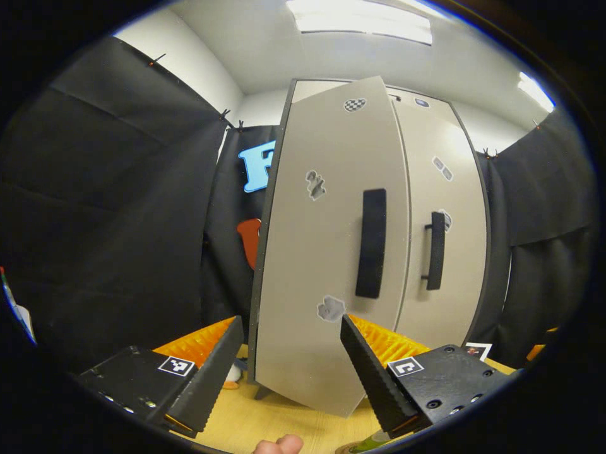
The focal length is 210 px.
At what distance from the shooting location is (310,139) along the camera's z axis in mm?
420

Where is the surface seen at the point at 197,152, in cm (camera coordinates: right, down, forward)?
(-59.7, -48.5, 98.8)

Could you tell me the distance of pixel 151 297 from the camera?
0.706m

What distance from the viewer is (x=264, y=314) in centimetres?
41.0

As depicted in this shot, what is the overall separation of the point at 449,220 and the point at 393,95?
0.436 metres

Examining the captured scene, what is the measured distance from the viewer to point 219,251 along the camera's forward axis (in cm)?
112.2

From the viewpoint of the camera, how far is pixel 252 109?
1984 mm

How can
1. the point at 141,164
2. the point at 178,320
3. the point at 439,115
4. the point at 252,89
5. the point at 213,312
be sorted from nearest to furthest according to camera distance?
the point at 439,115
the point at 141,164
the point at 178,320
the point at 213,312
the point at 252,89

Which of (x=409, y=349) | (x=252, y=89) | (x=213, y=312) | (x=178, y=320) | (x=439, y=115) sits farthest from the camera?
(x=252, y=89)

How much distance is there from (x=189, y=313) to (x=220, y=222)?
2.161 feet

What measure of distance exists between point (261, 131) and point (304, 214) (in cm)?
108.8

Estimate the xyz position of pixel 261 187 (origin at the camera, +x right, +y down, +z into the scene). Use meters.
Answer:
(-0.229, -0.245, 1.084)

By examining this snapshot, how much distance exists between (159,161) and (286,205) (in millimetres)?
750

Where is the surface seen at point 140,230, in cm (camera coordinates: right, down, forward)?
(-69.7, 1.2, 67.4)

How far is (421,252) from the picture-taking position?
29.5cm

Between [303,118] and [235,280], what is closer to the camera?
[303,118]

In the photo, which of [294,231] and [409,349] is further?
[294,231]

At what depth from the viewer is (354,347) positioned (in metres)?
0.110

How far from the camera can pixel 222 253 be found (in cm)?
112.1

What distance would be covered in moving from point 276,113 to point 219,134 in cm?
105.1

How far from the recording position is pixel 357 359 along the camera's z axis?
0.326 feet

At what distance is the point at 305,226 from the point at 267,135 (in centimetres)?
105.3

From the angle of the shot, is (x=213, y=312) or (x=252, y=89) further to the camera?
(x=252, y=89)
